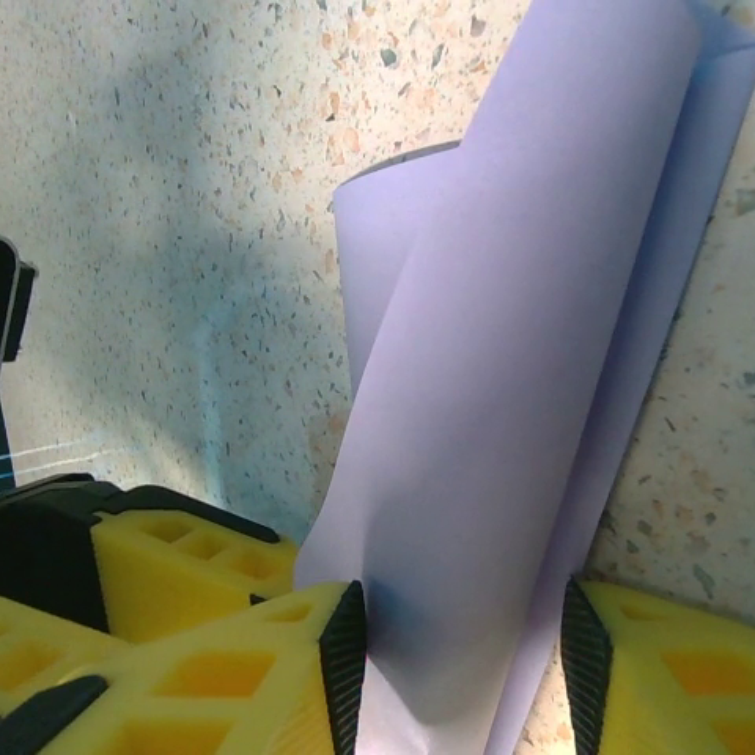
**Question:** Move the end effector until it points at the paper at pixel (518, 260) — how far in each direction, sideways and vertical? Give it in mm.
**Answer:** Right: 6 mm, up: 53 mm

